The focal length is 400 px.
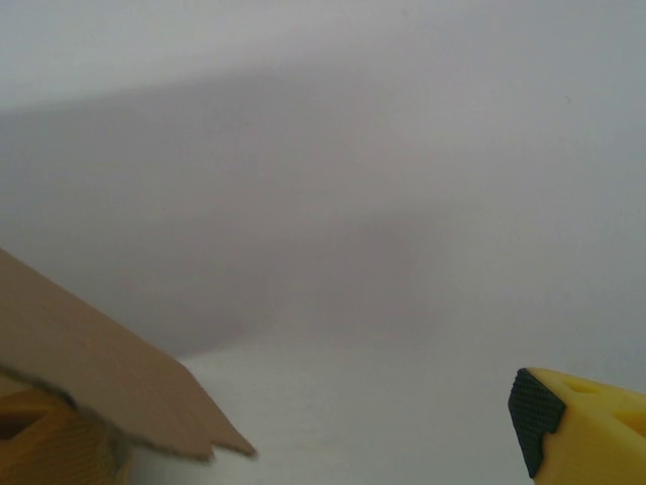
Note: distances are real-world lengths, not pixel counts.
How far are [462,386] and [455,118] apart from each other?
5.18 inches

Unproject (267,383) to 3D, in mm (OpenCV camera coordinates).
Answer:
(-25, 62, 171)

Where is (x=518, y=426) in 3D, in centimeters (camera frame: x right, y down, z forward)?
(4.6, 4.4, 9.2)

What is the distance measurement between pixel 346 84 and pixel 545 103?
10.5cm

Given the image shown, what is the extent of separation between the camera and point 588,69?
20.8 cm

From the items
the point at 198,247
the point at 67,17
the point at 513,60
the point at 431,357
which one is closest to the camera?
the point at 431,357

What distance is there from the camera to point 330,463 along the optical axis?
160 mm

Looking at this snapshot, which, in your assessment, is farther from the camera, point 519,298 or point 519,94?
point 519,94

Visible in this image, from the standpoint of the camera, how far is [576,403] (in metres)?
0.072

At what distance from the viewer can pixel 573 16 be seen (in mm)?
220

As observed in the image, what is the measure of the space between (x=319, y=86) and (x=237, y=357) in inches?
5.81

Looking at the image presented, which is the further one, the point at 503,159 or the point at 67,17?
the point at 67,17

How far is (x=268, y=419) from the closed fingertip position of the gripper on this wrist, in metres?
0.087

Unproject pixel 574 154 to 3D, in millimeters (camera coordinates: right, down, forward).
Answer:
(124, -44, 194)

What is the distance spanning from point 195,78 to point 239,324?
0.144m

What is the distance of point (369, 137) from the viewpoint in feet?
0.672

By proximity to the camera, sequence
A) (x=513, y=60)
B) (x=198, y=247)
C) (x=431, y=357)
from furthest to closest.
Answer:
1. (x=513, y=60)
2. (x=198, y=247)
3. (x=431, y=357)

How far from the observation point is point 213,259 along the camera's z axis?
191 millimetres

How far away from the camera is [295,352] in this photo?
0.175 metres

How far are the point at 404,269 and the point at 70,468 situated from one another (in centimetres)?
14.2

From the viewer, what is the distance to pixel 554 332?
0.169 m

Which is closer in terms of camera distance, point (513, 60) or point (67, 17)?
point (513, 60)

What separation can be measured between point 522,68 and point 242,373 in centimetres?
21.2

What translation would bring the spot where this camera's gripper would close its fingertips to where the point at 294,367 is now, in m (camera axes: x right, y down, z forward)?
(-0.015, 0.019, 0.079)

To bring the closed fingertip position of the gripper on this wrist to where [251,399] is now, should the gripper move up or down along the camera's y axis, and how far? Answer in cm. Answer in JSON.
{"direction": "down", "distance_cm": 3.2}

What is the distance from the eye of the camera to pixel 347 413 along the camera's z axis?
16.5 cm

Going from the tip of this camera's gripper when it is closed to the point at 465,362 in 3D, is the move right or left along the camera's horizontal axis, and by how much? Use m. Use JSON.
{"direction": "right", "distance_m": 0.059}
